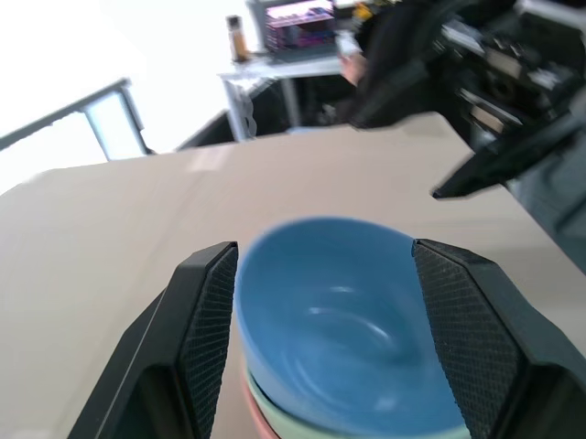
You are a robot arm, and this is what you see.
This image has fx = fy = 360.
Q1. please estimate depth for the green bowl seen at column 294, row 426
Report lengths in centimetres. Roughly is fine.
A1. About 14cm from the camera.

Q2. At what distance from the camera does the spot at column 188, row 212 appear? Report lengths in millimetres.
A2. Estimated at 505mm.

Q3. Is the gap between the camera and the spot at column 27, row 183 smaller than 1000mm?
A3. yes

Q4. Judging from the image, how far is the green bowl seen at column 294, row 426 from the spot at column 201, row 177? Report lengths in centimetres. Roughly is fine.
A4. It comes to 51cm.

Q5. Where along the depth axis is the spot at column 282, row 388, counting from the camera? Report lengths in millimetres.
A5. Close to 139mm.

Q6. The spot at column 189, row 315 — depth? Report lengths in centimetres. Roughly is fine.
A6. The camera is 7cm from the spot at column 189, row 315.

